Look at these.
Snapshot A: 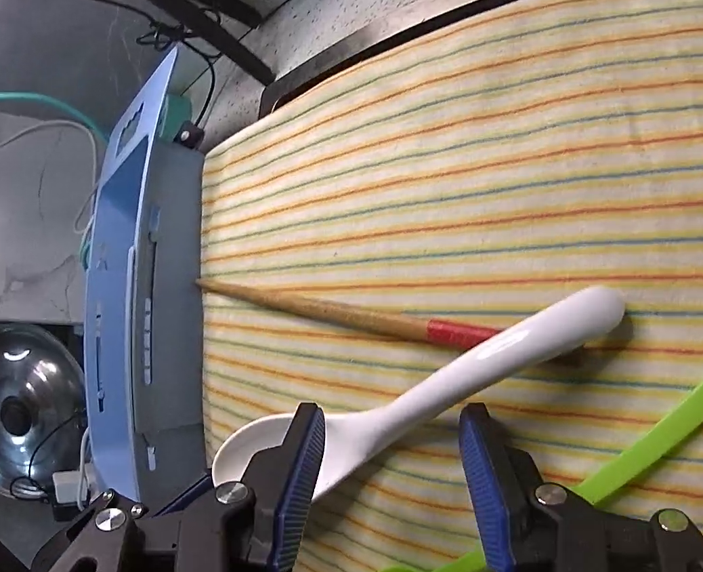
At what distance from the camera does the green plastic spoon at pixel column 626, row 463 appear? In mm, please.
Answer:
78mm
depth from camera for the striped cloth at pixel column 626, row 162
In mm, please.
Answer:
90mm
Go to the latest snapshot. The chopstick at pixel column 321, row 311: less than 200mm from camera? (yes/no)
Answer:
yes
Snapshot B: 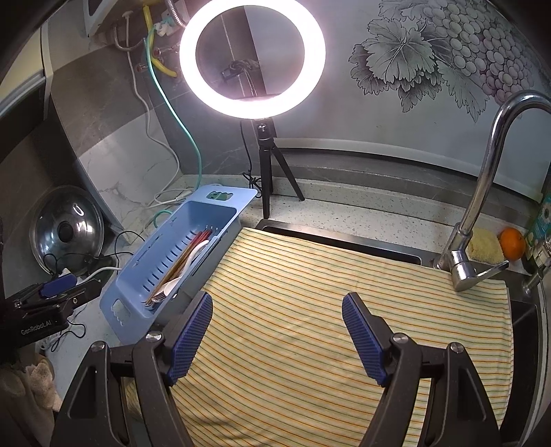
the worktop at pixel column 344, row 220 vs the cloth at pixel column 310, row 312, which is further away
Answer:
the worktop
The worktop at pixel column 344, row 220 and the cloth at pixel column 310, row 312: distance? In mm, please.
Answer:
234mm
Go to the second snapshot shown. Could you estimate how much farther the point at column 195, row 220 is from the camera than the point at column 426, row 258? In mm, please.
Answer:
168mm
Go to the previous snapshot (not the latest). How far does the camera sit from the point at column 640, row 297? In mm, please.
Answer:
86mm
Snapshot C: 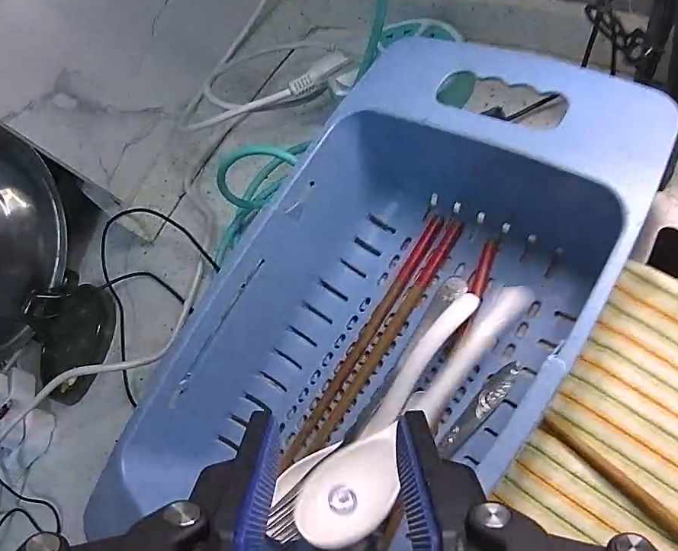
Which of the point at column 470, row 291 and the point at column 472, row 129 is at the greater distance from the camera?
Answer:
the point at column 470, row 291
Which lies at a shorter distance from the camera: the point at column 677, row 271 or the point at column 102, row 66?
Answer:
the point at column 677, row 271
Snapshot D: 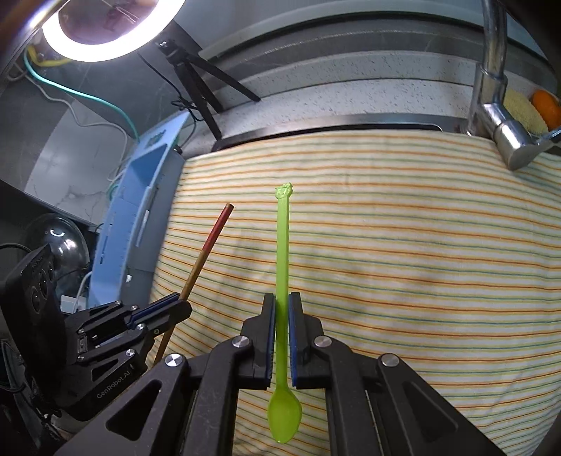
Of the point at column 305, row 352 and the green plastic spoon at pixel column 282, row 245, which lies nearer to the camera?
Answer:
the point at column 305, row 352
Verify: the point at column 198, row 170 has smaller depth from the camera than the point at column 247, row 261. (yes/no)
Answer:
no
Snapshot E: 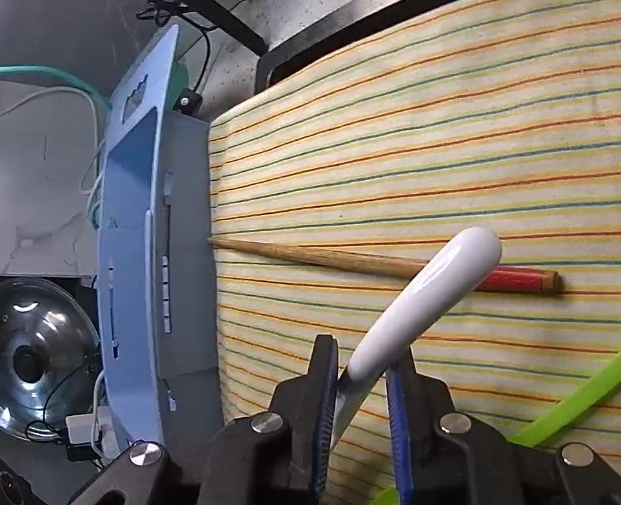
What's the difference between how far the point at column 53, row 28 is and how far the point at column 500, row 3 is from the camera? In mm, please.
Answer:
239mm
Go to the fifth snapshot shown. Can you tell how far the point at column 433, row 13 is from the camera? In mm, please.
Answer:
137mm
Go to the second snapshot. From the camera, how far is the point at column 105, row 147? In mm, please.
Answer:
404mm
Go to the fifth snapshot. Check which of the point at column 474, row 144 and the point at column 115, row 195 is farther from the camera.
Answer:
the point at column 115, row 195
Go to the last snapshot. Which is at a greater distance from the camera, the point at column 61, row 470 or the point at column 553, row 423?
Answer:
the point at column 61, row 470
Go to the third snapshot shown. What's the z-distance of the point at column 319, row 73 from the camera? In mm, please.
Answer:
322mm
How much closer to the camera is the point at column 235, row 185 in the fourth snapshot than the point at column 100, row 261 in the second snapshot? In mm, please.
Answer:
272mm
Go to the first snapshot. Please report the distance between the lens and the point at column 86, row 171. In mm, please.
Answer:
518mm
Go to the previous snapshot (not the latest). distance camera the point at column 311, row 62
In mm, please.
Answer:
239mm
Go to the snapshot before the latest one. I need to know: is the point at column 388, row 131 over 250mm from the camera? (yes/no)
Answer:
no
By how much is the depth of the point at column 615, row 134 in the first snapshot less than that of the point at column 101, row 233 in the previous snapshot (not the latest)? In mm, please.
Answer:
207mm
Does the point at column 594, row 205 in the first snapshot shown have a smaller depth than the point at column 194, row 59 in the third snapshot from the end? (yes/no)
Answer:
yes
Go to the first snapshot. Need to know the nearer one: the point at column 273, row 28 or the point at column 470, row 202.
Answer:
the point at column 470, row 202
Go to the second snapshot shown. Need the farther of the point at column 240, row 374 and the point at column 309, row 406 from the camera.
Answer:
the point at column 240, row 374
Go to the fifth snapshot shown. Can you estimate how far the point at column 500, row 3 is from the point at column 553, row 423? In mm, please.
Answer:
149mm
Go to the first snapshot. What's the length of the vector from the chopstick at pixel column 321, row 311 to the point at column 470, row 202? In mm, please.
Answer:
71mm
